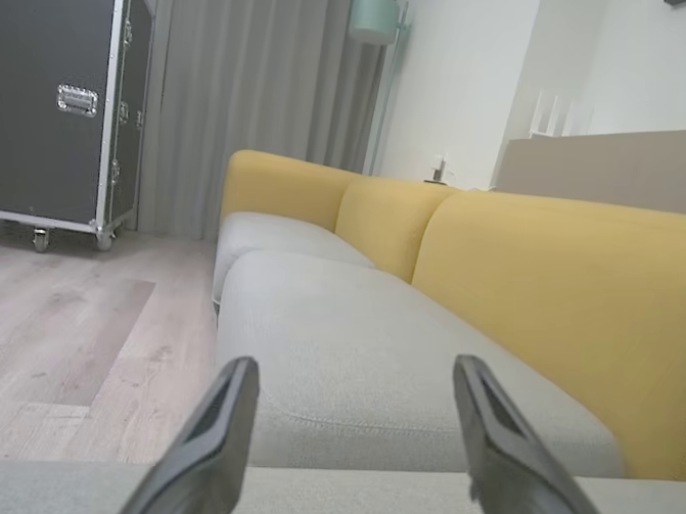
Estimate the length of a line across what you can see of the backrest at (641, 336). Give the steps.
True size ≈ 41.9 cm
Edges: (625, 457), (659, 213)
Apparent size = √((659 − 625)² + (457 − 213)²) = 246 px
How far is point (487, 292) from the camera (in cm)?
123.7
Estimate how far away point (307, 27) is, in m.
3.28
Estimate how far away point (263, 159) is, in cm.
268.7
